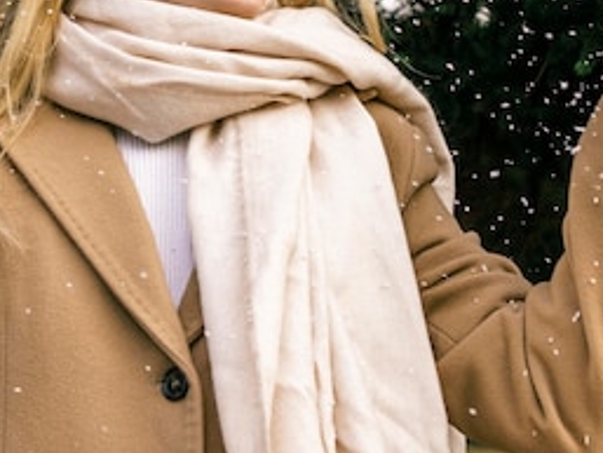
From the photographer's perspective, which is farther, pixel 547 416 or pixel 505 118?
pixel 505 118

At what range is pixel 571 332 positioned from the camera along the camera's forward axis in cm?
256

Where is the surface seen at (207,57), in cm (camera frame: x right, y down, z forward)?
(-15, -26, 273)

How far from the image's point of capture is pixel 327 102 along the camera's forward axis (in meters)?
2.86

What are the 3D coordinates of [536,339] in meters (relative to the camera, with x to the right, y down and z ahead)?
(0.34, 0.16, 2.59)

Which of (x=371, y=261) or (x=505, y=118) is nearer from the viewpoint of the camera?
(x=371, y=261)

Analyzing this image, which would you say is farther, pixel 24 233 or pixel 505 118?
pixel 505 118

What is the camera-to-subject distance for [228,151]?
2.72m

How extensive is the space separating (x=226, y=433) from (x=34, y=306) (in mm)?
346

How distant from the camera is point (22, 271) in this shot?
261 centimetres

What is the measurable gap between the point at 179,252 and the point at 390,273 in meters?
0.33

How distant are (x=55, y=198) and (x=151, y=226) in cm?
16

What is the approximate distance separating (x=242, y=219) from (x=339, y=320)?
21cm

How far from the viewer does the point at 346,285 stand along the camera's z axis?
8.78 ft

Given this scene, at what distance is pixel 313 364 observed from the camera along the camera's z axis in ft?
8.41

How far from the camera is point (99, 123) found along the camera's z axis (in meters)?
2.81

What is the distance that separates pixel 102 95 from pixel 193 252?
31 centimetres

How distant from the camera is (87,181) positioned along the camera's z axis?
270 centimetres

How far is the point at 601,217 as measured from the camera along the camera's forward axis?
2.52 metres

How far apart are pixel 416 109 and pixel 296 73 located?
1.00 feet

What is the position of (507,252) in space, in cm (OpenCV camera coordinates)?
(53, 7, 453)
